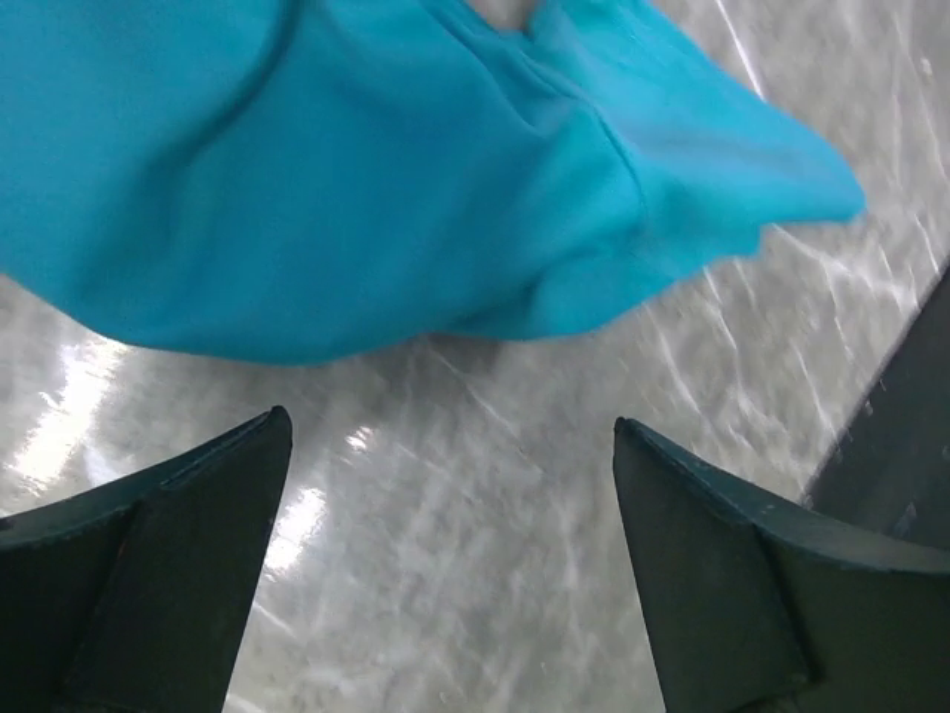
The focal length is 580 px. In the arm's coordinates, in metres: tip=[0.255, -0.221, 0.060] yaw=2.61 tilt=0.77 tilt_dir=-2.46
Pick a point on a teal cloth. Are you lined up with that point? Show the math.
Teal cloth: pixel (288, 181)
Spot straight below the gripper: (408, 387)
Error right in the image ≈ -0.037 m
Error up in the image ≈ 0.061 m
Image right, in the arm's axes = (cos(yaw), sin(yaw)) = (cos(2.61), sin(2.61)) = (-0.862, 0.507)
Image up, in the arm's axes = (-sin(yaw), cos(yaw)) = (-0.507, -0.862)
Move = error right × image right + error up × image up = -0.037 × (-0.862, 0.507) + 0.061 × (-0.507, -0.862) = (0.001, -0.071) m
Target = tip + move = (0.255, -0.221) + (0.001, -0.071) = (0.256, -0.292) m
Distance to move = √(0.001² + (-0.071)²) = 0.071 m
Lined up (within 0.02 m)? 0.071 ≥ 0.02, so no
